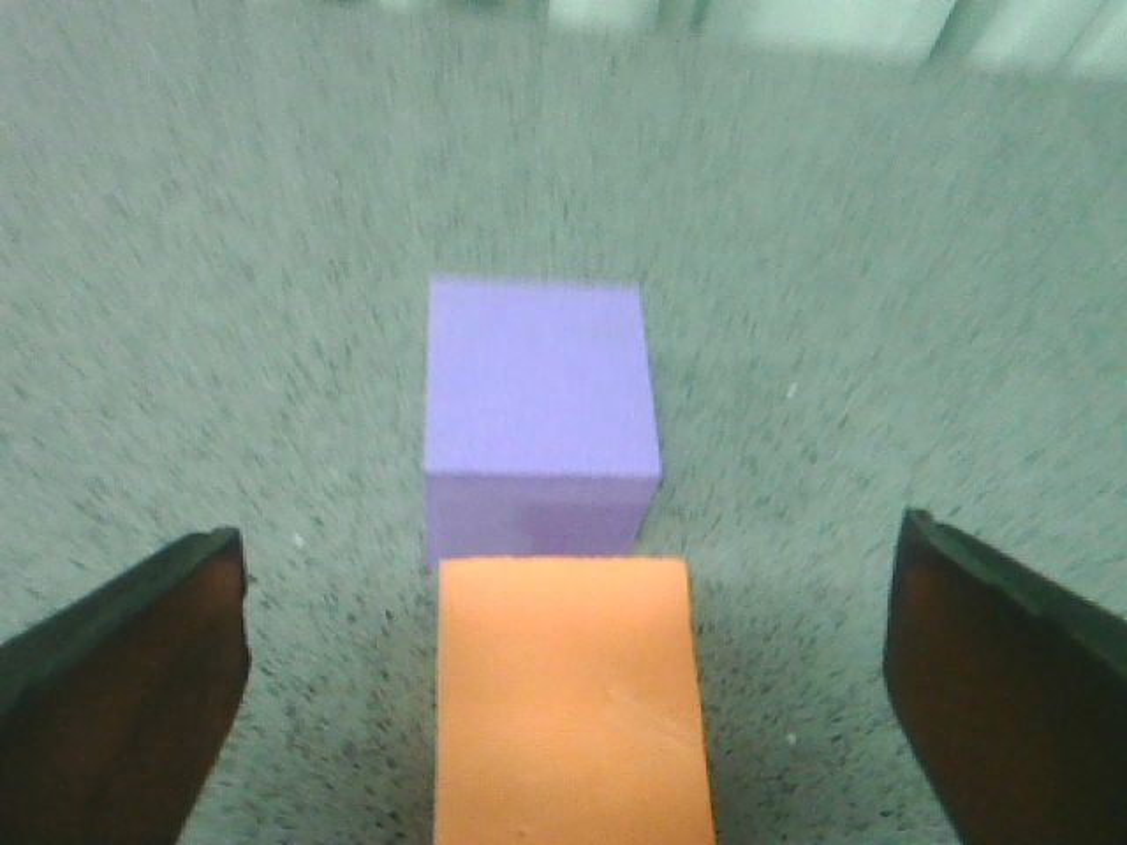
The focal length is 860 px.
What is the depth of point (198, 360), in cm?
28.8
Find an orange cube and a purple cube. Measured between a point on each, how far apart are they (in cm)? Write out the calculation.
Orange cube: pixel (573, 696), depth ≈ 18.4 cm
Purple cube: pixel (537, 414), depth ≈ 22.1 cm
Difference in the image plane ≈ 5.9 cm
Depth difference = 22.1 - 18.4 = 3.7 cm
Total distance = sqrt(difference in the image plane^2 + depth difference^2) = sqrt(5.9^2 + 3.7^2) = 7.0 cm
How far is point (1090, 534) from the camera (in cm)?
29.4
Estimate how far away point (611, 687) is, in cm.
18.6
